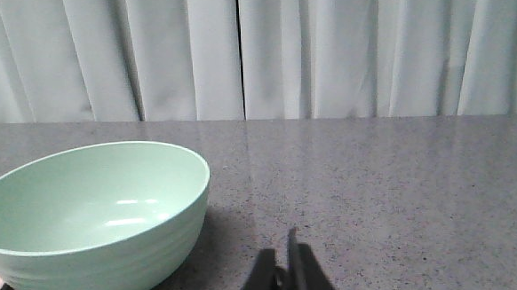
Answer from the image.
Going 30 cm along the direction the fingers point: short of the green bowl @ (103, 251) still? no
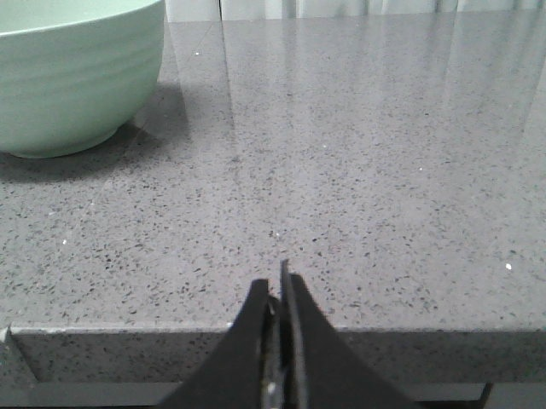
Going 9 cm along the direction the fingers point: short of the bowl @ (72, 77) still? yes
